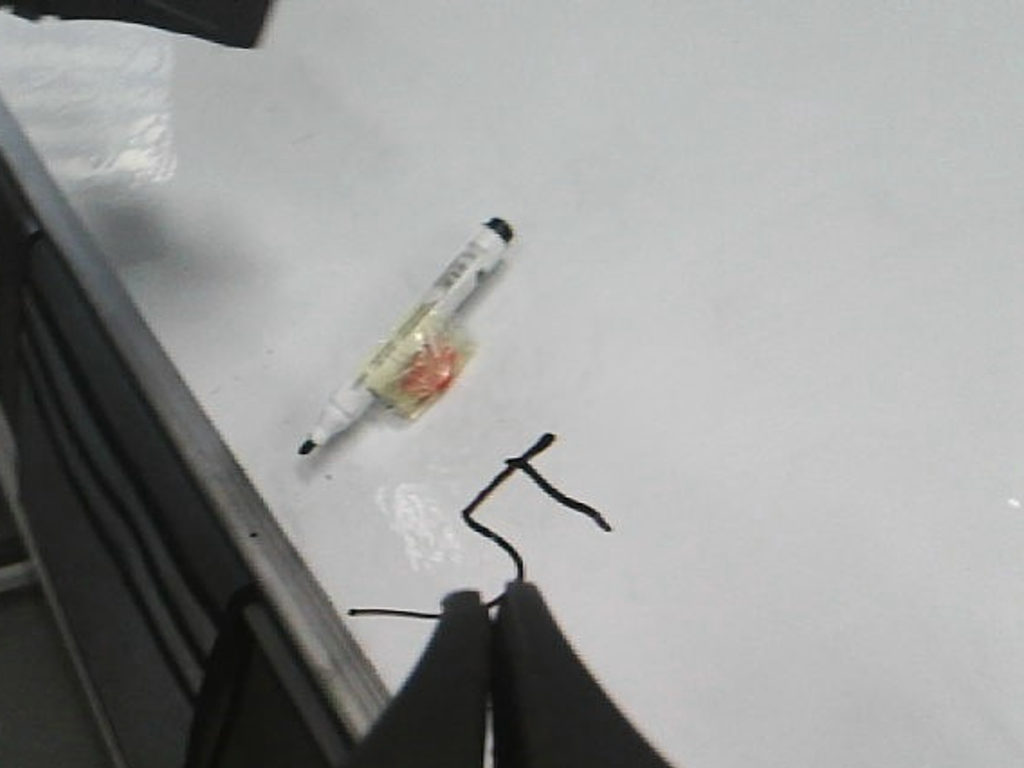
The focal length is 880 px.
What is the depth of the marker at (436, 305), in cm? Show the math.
Real span: about 13.6 cm
Opposite edges: (306, 453), (509, 224)
Span in the image = sqrt((509 - 306)^2 + (453 - 224)^2) = 306 px
Distance from the camera = focal length * real span / span in the image = 880 * 13.6 / 306 = 39.1 cm
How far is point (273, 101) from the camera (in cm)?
50.9
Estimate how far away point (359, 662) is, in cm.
34.6
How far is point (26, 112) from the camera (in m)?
0.598
